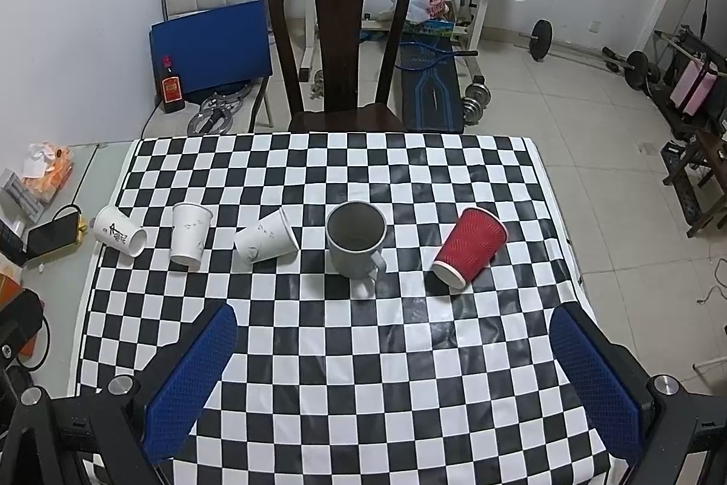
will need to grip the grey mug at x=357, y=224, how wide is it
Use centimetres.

8.3 cm

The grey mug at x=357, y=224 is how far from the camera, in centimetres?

56.3 cm

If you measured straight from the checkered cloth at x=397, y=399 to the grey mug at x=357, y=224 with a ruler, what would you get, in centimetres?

26.8 cm

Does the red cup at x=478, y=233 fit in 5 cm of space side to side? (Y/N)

N

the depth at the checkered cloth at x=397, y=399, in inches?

18.7 in

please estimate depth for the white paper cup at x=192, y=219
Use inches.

21.4 in

